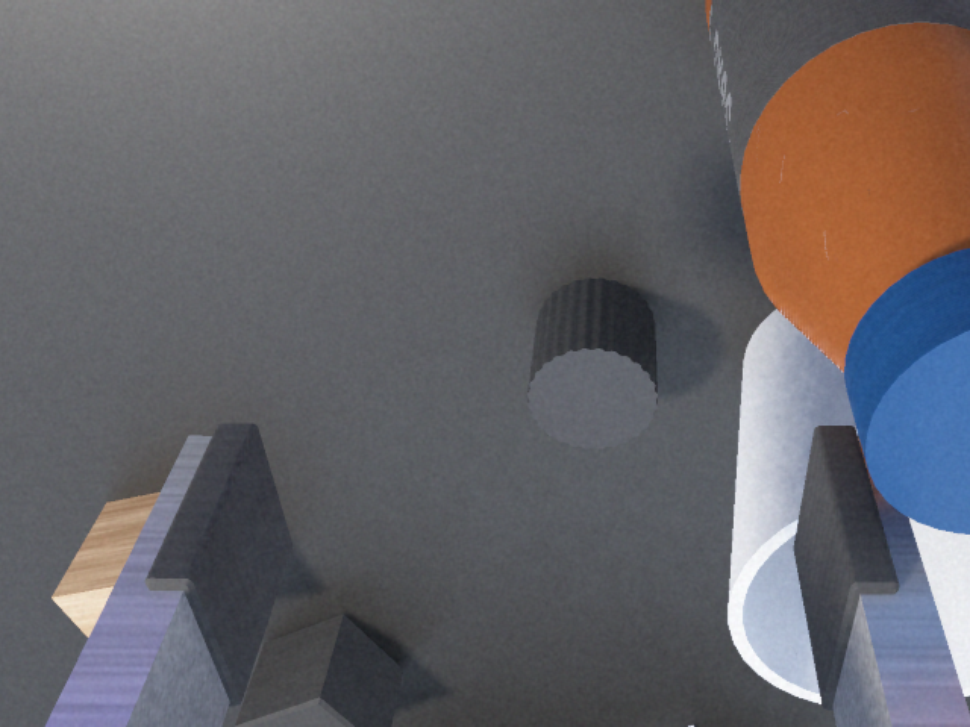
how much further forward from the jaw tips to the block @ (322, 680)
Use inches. 3.6in
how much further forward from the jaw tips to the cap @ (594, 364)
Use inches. 3.5in
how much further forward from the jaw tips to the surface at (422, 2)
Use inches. 4.9in
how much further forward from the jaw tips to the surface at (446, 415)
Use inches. 4.8in
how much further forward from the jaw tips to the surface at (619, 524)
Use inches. 4.7in
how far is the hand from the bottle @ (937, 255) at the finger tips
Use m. 0.062m
